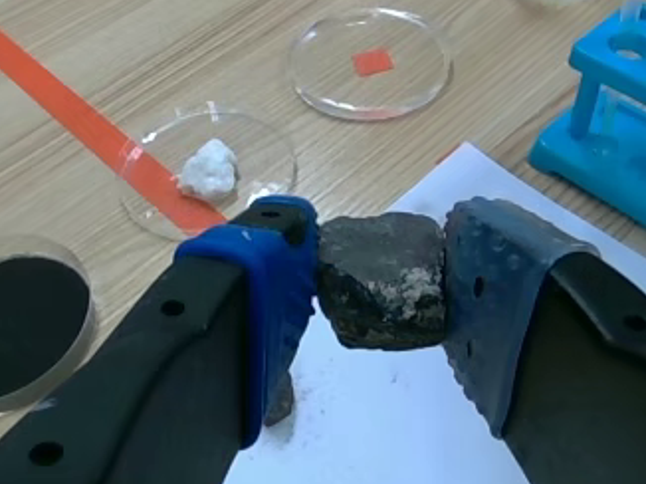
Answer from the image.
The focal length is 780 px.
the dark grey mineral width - 2.2cm
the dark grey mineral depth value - 13.6cm
